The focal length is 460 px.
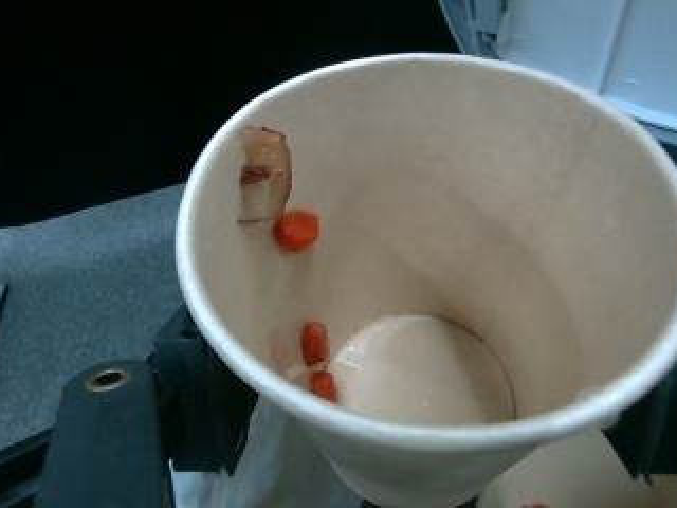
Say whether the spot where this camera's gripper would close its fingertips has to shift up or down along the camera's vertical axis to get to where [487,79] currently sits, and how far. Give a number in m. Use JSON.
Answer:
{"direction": "up", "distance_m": 0.041}

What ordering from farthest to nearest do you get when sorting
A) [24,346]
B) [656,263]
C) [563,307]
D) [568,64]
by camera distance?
1. [24,346]
2. [568,64]
3. [563,307]
4. [656,263]

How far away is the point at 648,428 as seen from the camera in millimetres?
69

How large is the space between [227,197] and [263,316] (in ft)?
0.10

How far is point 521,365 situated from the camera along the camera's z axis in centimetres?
13.9

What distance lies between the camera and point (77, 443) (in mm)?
58

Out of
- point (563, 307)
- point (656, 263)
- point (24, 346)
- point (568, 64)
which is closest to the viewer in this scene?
point (656, 263)

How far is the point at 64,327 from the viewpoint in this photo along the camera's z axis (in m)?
1.24

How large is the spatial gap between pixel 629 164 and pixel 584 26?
10.7 cm

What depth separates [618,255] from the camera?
0.08 meters

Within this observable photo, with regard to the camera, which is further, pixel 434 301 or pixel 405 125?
pixel 434 301

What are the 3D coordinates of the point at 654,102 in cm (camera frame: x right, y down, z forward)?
(11.3, -5.4, 15.5)

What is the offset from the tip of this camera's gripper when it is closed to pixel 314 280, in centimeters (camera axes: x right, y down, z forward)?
(-2.4, 0.1, 2.2)

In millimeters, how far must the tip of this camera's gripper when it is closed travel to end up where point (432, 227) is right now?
34

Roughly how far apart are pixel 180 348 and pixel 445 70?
0.07m

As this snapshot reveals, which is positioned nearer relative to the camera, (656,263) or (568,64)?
(656,263)

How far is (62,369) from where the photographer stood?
1150 millimetres

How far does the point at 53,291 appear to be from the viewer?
4.346 feet

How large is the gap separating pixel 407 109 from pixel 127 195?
57.87 inches

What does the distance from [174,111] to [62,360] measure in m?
0.68

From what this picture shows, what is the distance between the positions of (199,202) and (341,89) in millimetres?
39

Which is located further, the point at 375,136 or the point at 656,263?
the point at 375,136

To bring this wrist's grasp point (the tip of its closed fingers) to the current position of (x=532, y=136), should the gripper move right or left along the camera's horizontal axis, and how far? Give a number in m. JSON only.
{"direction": "right", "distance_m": 0.023}

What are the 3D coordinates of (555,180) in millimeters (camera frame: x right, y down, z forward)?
(45, -15, 92)

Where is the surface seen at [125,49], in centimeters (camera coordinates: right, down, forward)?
(-46.9, -45.3, 104.9)

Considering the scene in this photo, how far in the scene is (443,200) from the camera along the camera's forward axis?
127 millimetres

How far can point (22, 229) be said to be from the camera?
151.9cm
